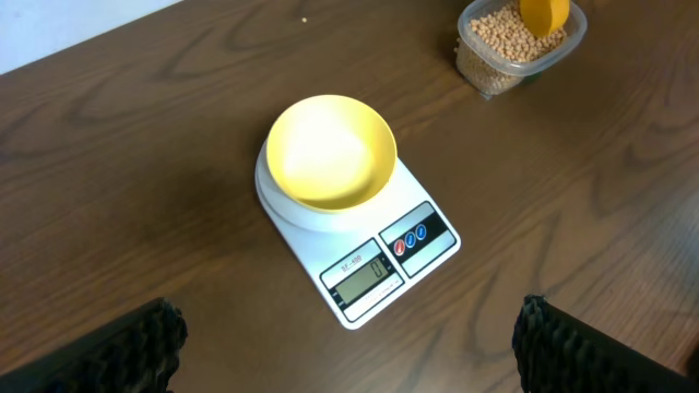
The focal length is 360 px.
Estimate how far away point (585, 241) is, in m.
0.405
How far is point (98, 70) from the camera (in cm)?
43.1
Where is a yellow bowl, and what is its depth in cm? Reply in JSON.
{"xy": [331, 142], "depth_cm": 37.3}
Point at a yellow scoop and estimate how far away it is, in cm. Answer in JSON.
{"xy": [544, 21], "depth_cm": 42.8}
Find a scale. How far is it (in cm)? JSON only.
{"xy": [369, 249], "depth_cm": 35.6}
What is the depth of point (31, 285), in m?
0.332
